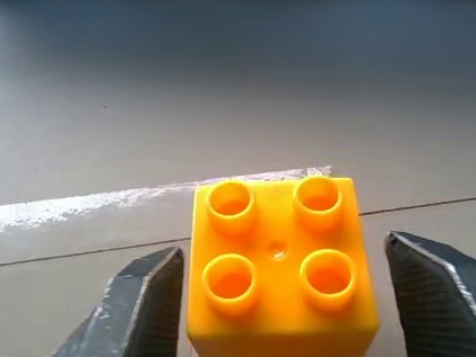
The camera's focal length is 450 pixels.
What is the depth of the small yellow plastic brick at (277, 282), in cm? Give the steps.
Actual size ≈ 3.3 cm
Edge pixels: (190, 286), (369, 279)
Size in the image = √((369 - 190)² + (286 - 279)²) = 179 px
Distance from the camera = focal length · actual size / size in the image = 450 · 3.3 / 179 = 8.3 cm
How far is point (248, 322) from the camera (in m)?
0.08
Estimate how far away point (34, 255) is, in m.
0.13
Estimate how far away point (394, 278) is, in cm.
10.6
